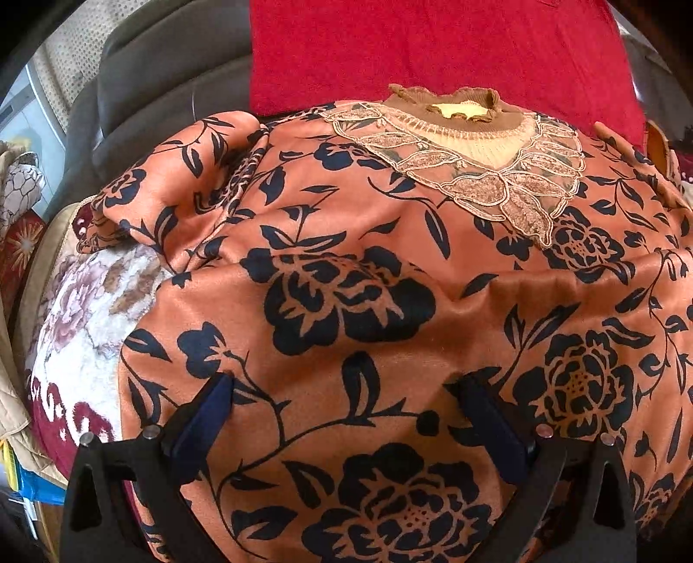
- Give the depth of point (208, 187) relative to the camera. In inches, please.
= 6.2
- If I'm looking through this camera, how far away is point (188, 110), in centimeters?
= 28.4
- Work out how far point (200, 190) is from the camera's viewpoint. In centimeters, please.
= 15.0
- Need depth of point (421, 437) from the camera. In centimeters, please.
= 9.0
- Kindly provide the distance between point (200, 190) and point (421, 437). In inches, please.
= 7.5
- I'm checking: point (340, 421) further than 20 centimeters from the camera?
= no
